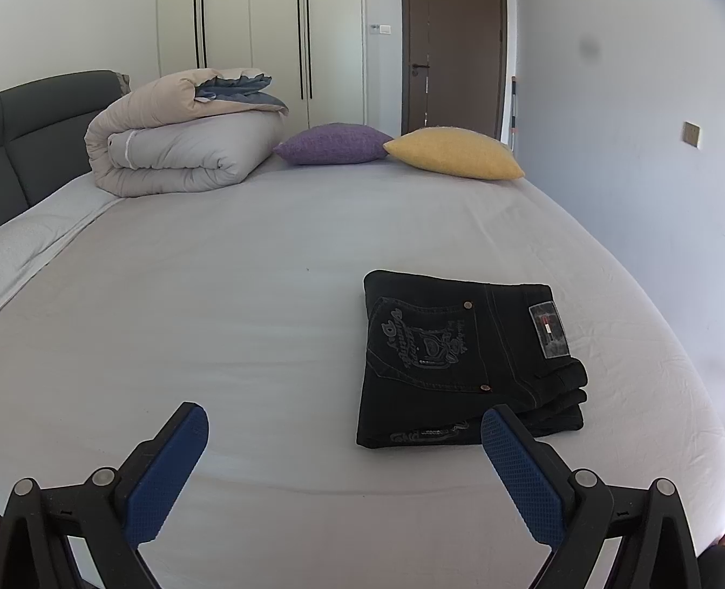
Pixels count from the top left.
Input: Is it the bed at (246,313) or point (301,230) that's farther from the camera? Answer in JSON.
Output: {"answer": "point (301,230)"}
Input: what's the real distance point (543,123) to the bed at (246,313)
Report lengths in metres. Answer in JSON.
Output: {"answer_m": 3.31}
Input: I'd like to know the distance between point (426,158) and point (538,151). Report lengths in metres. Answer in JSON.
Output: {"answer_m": 2.40}
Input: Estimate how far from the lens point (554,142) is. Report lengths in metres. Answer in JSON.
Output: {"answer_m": 2.48}
